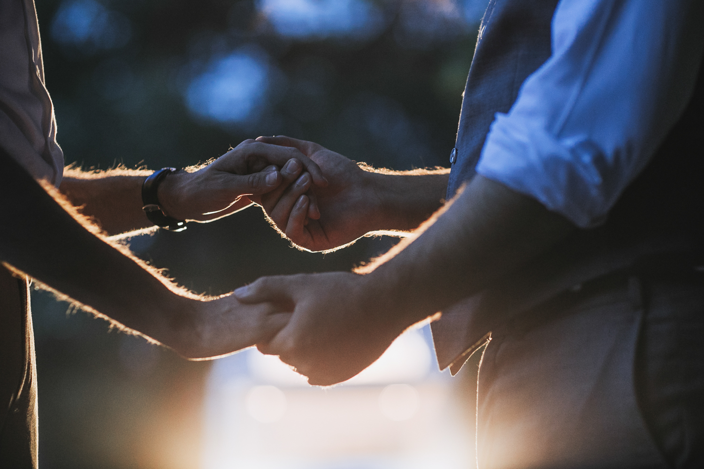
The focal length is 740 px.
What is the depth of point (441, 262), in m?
0.465
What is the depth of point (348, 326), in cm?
49.8
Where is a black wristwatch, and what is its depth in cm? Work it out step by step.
Pixel: (155, 205)
Edge pixels: (150, 176), (167, 229)
Size in pixels = √((167 − 150)² + (229 − 176)²) = 56 px
Physical size ≈ 6.0 cm
Depth = focal length × physical size / size in pixels = 740 × 6.0 / 56 = 79.3 cm
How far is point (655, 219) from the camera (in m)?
0.446
